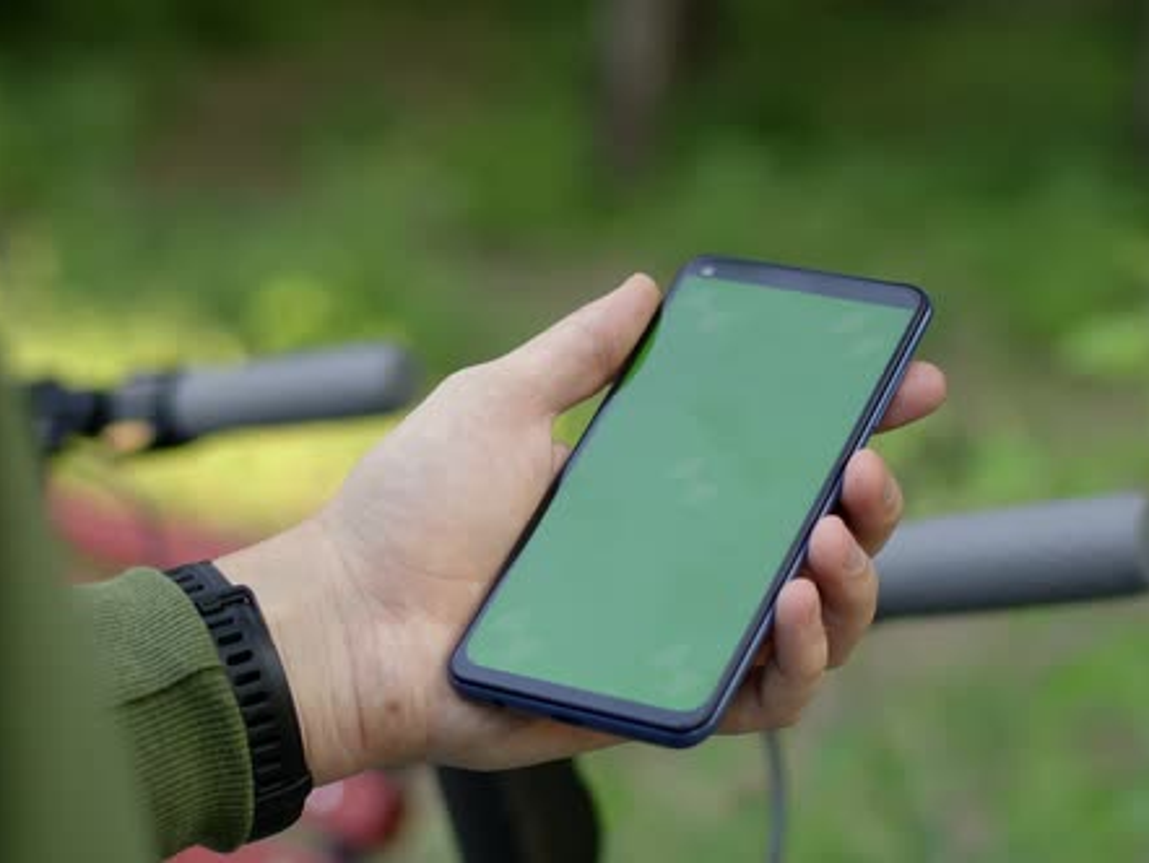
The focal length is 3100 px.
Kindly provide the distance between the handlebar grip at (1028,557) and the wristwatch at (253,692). approximately 24 centimeters
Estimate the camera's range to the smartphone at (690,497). approximately 94 centimeters
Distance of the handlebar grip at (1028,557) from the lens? approximately 91 centimeters
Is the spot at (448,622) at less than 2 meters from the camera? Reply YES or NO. YES
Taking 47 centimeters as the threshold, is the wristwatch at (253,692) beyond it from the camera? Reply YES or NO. YES
